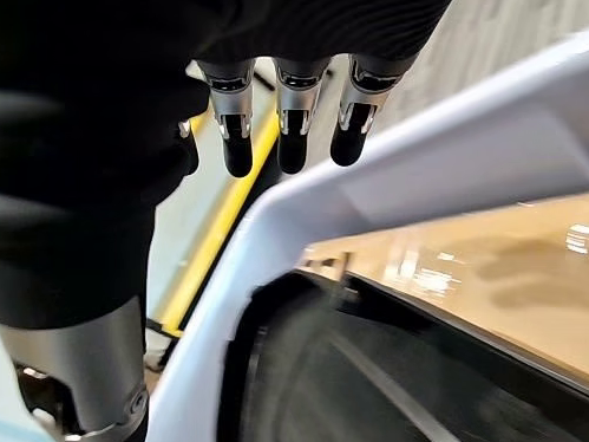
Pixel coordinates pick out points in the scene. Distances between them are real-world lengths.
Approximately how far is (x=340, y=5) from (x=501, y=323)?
0.117m

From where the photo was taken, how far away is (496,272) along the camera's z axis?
14.5 centimetres

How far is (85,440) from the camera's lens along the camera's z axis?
0.075 metres

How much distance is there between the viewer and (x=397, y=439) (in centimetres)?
14.3

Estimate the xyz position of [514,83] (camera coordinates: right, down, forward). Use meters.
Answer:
(0.098, -0.061, 0.175)

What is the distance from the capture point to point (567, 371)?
0.112 metres

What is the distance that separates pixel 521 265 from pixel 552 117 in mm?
74

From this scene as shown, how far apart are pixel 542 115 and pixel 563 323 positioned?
0.097 m

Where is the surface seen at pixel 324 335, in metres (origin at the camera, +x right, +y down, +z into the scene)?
(0.015, 0.060, 0.196)

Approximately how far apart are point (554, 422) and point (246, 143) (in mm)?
146

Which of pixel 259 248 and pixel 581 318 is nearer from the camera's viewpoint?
pixel 581 318

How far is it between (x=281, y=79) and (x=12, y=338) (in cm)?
11.3

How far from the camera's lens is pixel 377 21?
0.076 meters

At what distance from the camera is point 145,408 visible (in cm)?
8.3

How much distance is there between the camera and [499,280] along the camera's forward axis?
14.3 centimetres

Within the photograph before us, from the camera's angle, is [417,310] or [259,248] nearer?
[417,310]

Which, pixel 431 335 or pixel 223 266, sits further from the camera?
pixel 223 266

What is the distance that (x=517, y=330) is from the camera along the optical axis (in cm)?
12.9

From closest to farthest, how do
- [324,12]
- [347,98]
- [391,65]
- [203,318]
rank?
[324,12], [391,65], [347,98], [203,318]

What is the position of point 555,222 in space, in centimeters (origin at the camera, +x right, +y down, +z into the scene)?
(9.2, 0.1, 13.8)

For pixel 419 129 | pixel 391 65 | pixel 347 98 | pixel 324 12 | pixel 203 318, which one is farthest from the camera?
pixel 203 318

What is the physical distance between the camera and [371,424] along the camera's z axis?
15.4 cm
